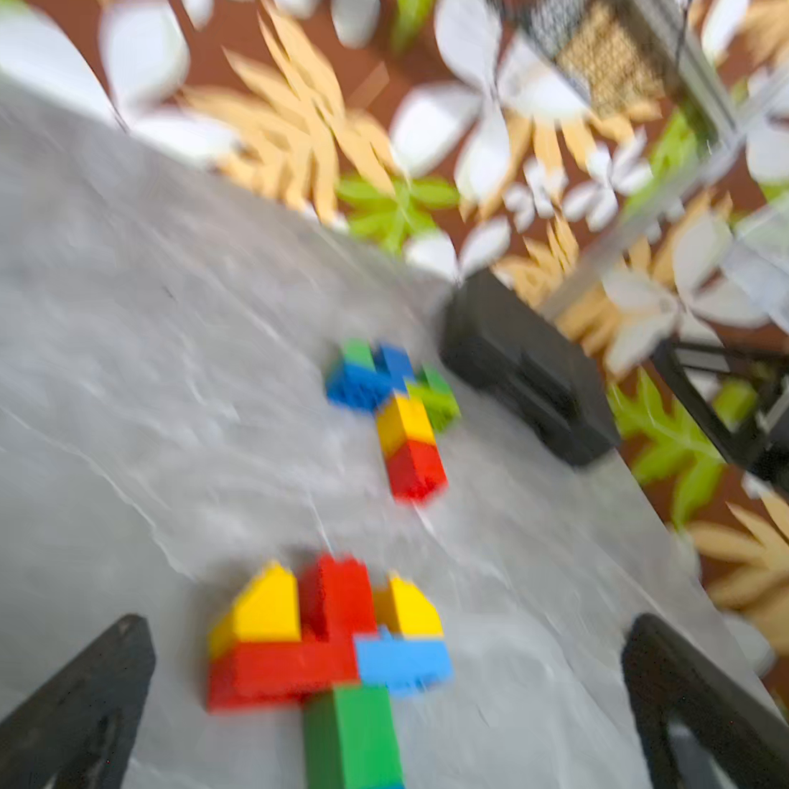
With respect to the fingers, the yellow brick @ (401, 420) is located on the right.
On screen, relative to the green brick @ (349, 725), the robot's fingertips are higher.
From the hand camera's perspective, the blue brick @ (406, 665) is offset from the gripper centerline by 15 cm down.
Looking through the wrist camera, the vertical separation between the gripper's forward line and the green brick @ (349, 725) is 14 cm down.
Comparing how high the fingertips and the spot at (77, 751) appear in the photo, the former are higher.
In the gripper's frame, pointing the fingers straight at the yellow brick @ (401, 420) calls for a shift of 1 cm right and 12 cm down.
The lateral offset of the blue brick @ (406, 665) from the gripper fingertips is 1 cm right.
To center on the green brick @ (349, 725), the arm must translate left.
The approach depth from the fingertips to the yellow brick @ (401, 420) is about 27 cm.
